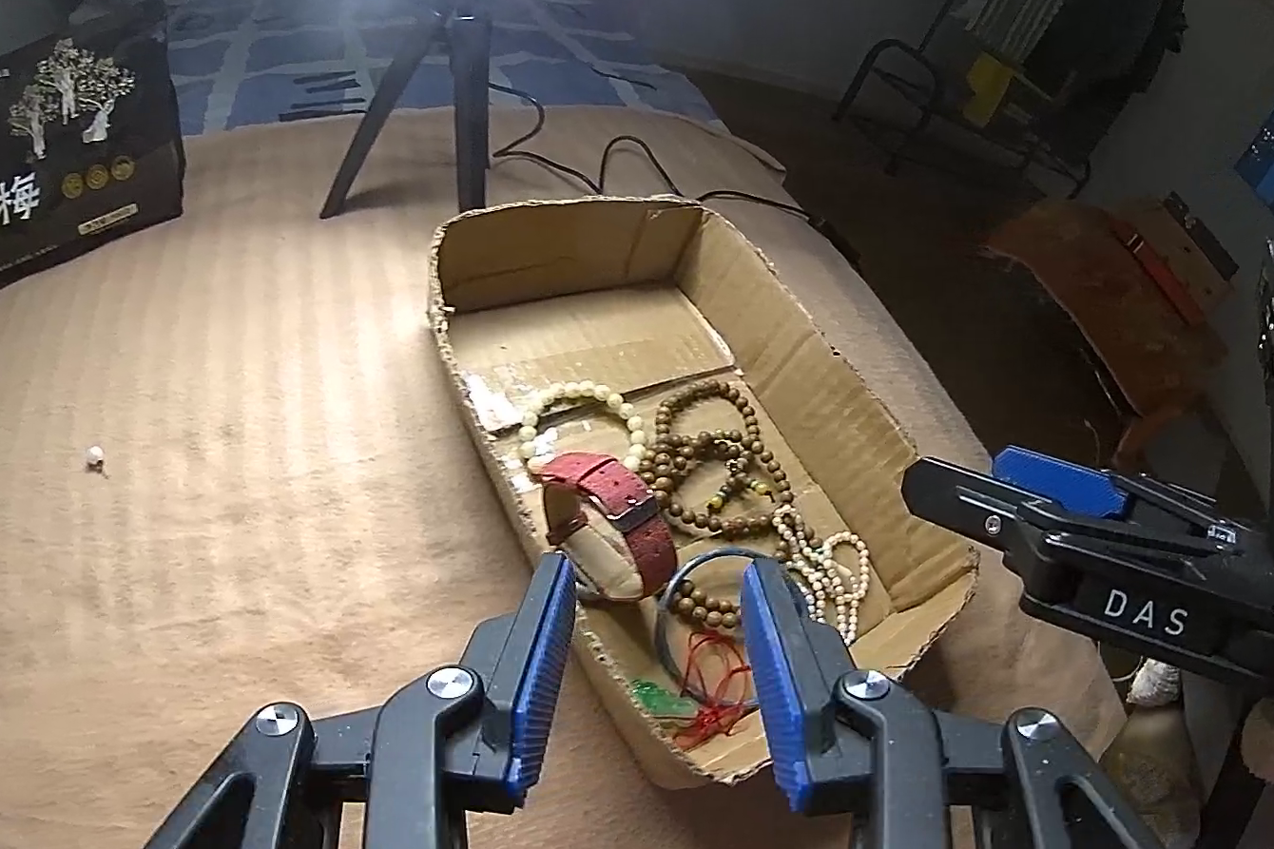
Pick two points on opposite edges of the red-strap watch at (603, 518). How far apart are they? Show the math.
Real span ≈ 6.2 cm
Edge pixels: (548, 463), (666, 582)
Span in the image = √((666 - 548)² + (582 - 463)²) = 168 px
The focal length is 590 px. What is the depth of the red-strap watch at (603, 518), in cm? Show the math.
Distance from the camera = focal length · real span / span in the image = 590 · 6.2 / 168 = 21.8 cm
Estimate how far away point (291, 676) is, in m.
0.176
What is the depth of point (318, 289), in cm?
28.5
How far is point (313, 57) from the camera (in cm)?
46.9
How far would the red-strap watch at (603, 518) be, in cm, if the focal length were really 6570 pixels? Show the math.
Distance from the camera = focal length · real span / span in the image = 6570 · 6.2 / 168 = 242.5 cm
